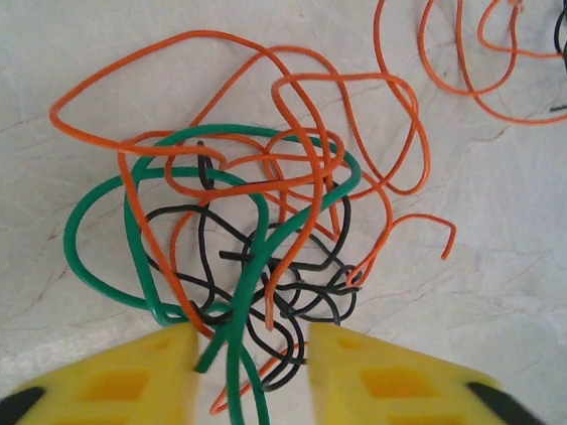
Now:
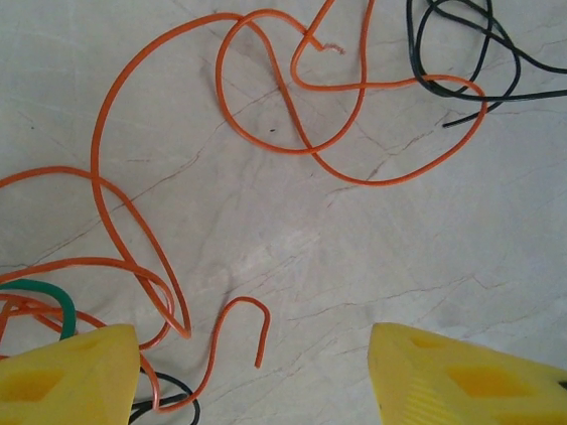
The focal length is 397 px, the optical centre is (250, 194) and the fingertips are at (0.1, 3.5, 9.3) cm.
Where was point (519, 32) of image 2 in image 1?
out of view
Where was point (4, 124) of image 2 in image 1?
[285, 6]
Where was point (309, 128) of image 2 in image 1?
[473, 75]
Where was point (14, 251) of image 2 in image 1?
[263, 112]
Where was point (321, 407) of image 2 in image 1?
[430, 342]
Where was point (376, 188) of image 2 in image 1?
[500, 147]
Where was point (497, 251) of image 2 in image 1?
out of view
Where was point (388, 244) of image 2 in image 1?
[500, 199]
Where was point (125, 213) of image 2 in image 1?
[341, 106]
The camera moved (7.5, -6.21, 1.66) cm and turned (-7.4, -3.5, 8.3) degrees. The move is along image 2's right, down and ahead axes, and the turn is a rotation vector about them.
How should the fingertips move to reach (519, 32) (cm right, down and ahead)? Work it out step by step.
Match in image 1: out of view, so can't triangulate
Depth ≈ 17.3 cm
Right of the camera ≈ 11.9 cm
Down from the camera ≈ -7.2 cm
From the fingertips = (right, down, depth) - fingertips = (11.9, -7.2, 17.3) - (0.1, 3.5, 9.3) = (11.8, -10.7, 8.0) cm
Between the fingers? no
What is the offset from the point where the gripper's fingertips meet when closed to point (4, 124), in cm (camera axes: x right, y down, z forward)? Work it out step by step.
Match in image 1: (285, 6)
Lens distortion: small
With the camera's turn undone = (285, 6) rotated by (7.4, 3.5, -8.3) degrees = (279, -68)
Shift in x = 279 - 4 = 275 px
Pixels from centre = 279 - 250 = 29 px
Depth = (focal length · move right - pixels from centre · move ahead) / shift = (397 · 7.5 - 29 · 1.66) / 275 = (2977.5 - 48.14) / 275 = 2929.36 / 275 = 10.7 cm
Right of the camera = (x - centre x) · depth / focal length = (4 - 250) · 10.7 / 397 = -6.6 cm
Down from the camera = (y - centre y) · depth / focal length = (124 - 194) · 10.7 / 397 = -1.9 cm
From the fingertips = (right, down, depth) - fingertips = (-6.6, -1.9, 10.7) - (0.1, 3.5, 9.3) = (-6.7, -5.4, 1.4) cm
Between the fingers? no
